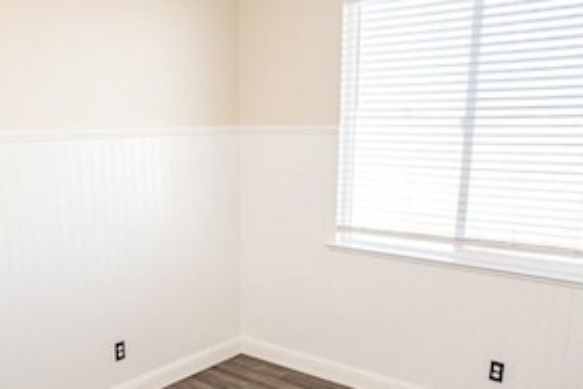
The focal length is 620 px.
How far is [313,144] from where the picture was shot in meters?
3.74

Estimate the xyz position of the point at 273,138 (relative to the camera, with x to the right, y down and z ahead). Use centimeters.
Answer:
(-13, -33, 390)

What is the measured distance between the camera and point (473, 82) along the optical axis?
3.22m

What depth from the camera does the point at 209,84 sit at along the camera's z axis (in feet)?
12.4

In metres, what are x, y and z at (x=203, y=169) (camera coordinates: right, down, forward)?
(-0.55, -0.14, 3.79)

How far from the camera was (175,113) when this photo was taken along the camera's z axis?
3.59 meters

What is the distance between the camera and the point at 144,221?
11.3 ft

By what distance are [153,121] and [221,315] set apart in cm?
138

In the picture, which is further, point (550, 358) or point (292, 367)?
point (292, 367)

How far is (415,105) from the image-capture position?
11.2 ft

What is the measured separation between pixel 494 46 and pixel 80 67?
1.97m

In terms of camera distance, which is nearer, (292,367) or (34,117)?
(34,117)

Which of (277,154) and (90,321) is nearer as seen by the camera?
(90,321)

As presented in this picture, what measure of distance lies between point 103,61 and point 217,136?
0.92 m

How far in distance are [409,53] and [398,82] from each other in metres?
0.15

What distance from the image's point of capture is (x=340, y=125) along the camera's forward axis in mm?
3638

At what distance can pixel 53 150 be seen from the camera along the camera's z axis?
2.93 m

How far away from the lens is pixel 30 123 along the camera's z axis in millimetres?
2831

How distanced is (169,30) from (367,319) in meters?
1.98

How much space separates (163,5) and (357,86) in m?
1.14

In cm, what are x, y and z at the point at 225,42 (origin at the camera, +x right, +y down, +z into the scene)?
(-42, -90, 387)
